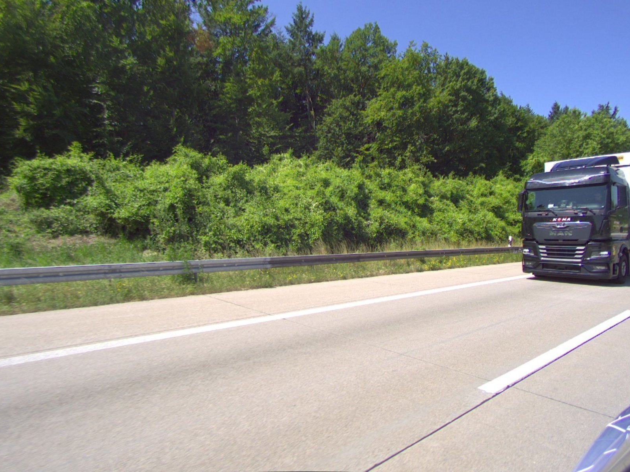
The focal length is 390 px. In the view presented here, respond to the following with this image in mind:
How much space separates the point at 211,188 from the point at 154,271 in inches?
289

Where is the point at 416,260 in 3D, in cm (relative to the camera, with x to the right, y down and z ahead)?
(413, 98, 1601)

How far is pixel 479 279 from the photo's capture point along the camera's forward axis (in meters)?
12.1

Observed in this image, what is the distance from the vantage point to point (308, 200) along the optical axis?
17111mm

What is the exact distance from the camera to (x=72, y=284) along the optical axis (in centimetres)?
818

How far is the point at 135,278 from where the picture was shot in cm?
943

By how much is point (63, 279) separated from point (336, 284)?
21.0 feet

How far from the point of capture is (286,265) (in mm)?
11490

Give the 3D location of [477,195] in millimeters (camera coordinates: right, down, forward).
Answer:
(12980, -3111, 31656)

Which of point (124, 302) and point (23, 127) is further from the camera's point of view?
point (23, 127)

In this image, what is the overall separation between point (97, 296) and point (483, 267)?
14.4m

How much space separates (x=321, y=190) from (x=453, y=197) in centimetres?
1491

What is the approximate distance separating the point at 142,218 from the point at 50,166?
4335 mm

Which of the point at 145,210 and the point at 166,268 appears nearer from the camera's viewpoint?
the point at 166,268

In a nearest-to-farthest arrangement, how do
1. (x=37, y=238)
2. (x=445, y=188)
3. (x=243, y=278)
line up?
(x=243, y=278)
(x=37, y=238)
(x=445, y=188)

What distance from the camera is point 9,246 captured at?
10562mm

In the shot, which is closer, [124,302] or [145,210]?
[124,302]

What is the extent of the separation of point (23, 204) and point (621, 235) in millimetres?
19935

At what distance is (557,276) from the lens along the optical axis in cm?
1329

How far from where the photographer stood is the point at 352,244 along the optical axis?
17.7 metres

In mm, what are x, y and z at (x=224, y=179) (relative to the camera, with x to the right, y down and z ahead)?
(-4086, -2457, 17549)

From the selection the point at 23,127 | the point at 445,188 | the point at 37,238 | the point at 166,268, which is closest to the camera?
the point at 166,268

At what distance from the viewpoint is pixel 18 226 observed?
12.8 m
